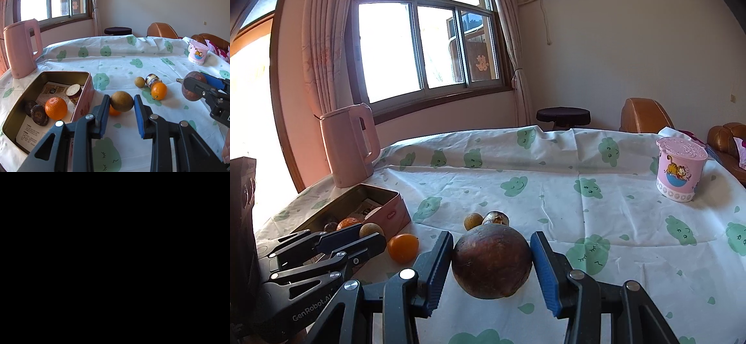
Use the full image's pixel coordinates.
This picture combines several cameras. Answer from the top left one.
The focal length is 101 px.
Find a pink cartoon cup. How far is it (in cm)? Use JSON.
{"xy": [197, 53], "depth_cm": 33.9}
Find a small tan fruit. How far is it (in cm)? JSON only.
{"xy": [139, 81], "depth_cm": 23.6}
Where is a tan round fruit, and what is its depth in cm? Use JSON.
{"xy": [122, 101], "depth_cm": 11.1}
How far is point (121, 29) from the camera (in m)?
2.011
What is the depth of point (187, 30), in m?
2.065
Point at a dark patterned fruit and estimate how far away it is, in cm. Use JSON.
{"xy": [153, 80], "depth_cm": 22.1}
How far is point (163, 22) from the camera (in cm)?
211.9
